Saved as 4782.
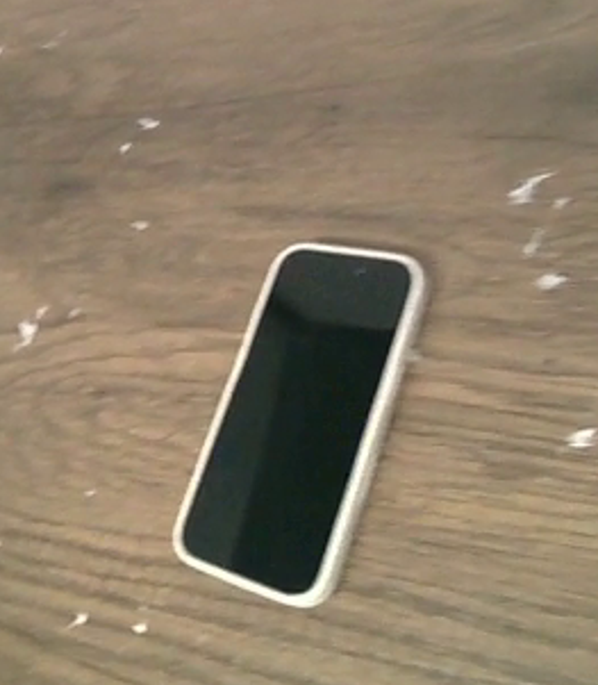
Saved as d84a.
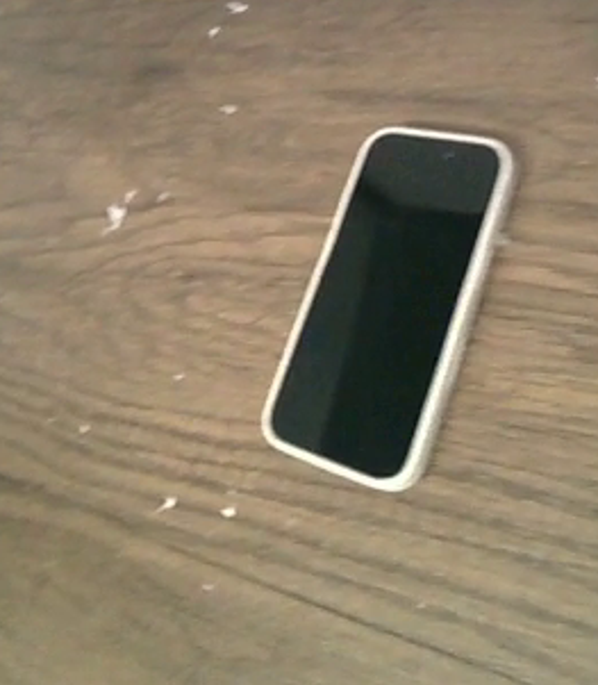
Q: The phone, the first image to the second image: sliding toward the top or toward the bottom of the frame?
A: toward the top
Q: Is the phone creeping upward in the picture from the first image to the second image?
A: yes
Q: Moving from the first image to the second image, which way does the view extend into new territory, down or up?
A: down
